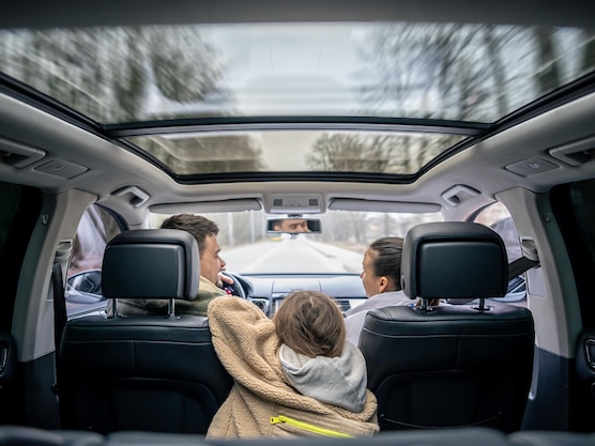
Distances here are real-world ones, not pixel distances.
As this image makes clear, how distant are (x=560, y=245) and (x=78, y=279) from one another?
431cm

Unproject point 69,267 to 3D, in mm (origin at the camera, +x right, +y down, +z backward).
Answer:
(-1964, 386, -3663)

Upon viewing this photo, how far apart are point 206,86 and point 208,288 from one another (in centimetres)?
118

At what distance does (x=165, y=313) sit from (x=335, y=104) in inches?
60.4

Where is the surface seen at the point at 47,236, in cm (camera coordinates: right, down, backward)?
(-183, 10, -313)

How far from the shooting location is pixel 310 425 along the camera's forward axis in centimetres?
168

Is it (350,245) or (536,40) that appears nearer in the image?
(536,40)

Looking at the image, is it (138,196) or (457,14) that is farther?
(138,196)

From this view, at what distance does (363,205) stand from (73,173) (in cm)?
272

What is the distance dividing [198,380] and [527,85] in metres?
2.17

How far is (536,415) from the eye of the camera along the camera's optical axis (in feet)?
10.6

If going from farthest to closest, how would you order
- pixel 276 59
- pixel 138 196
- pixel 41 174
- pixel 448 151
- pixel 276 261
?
pixel 276 261 > pixel 138 196 > pixel 448 151 > pixel 41 174 > pixel 276 59

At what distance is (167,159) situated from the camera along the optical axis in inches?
139

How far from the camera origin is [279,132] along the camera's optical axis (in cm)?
288

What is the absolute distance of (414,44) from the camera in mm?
1799

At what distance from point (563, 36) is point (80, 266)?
170 inches

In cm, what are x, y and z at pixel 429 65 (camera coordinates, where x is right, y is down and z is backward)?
(62, -73, -200)

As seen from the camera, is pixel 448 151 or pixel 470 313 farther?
pixel 448 151

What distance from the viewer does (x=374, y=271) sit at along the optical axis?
9.59 ft

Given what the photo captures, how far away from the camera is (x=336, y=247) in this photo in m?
5.44

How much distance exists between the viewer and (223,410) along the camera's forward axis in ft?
6.31

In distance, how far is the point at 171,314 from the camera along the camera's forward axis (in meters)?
2.27

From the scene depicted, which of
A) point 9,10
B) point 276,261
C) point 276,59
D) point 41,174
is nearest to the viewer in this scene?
point 9,10
